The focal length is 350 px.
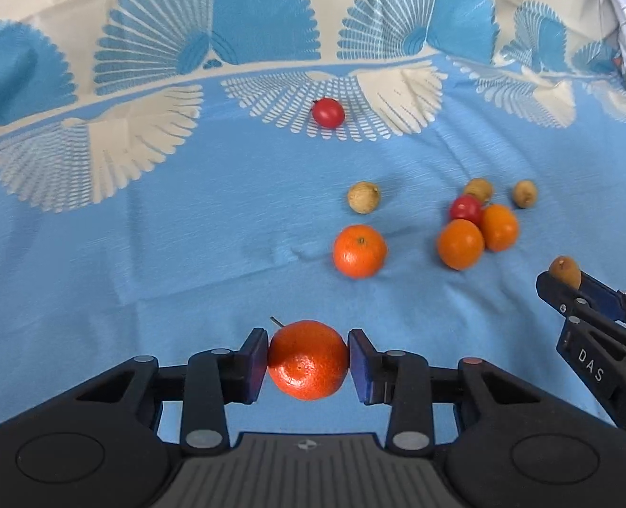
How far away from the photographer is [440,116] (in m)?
0.352

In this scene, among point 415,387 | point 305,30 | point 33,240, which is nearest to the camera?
point 415,387

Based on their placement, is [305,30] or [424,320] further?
[305,30]

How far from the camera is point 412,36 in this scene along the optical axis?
40.2cm

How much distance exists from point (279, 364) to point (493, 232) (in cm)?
21.1

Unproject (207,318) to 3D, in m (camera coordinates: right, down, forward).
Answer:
(-0.071, 0.043, 0.226)

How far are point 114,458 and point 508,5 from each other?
634 mm

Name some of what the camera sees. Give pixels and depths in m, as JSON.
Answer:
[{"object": "tablecloth", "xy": [130, 267], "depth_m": 0.240}, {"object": "lone mandarin", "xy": [359, 250], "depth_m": 0.233}]

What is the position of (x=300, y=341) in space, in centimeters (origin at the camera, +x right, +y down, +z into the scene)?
(-0.5, 3.3, 13.1)

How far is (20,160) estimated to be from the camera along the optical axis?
265 mm

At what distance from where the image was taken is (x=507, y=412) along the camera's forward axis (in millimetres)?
64

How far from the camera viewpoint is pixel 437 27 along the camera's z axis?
397mm

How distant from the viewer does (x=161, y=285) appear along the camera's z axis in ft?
0.772

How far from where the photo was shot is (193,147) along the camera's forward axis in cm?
30.7

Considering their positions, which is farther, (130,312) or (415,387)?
(130,312)

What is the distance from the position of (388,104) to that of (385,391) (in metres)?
0.327

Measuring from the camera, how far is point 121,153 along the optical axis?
29.4cm

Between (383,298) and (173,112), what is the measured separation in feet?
0.911
